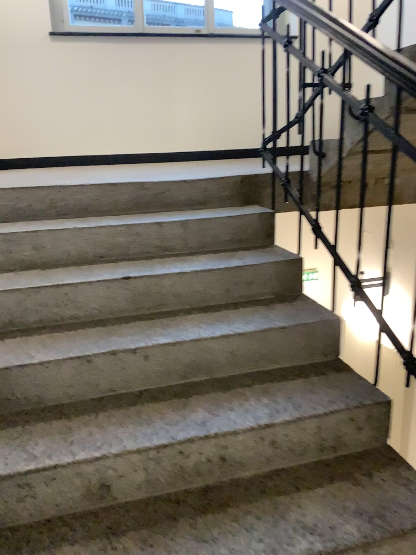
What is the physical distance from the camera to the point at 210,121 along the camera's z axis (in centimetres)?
439

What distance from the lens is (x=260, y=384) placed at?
59.2 inches

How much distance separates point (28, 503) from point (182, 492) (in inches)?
15.4

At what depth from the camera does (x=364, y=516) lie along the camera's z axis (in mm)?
1135

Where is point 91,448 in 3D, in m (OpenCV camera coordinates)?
(-0.30, 0.46, 1.21)

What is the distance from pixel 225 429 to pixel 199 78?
12.3 ft

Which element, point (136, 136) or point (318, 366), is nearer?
point (318, 366)

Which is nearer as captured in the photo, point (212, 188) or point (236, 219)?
point (236, 219)

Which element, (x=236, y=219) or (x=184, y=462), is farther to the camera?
(x=236, y=219)

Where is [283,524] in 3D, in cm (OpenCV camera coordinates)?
(19, 62, 112)

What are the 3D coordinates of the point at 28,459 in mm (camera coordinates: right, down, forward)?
(-455, 478, 1175)

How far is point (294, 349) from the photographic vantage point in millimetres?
1605

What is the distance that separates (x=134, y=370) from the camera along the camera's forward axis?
1477mm

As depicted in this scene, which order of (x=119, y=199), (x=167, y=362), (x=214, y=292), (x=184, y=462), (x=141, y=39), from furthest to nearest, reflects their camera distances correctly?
(x=141, y=39), (x=119, y=199), (x=214, y=292), (x=167, y=362), (x=184, y=462)

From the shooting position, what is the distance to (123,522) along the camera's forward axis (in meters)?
1.14

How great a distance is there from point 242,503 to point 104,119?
3.72 metres

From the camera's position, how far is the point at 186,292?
70.0 inches

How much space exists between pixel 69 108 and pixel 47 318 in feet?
9.81

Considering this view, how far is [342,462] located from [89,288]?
3.36ft

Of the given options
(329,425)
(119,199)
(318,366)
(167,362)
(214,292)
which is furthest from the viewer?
(119,199)

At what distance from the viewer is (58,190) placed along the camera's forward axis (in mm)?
2174

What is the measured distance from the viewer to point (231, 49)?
430 cm

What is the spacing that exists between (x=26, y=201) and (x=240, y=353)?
1.25 m
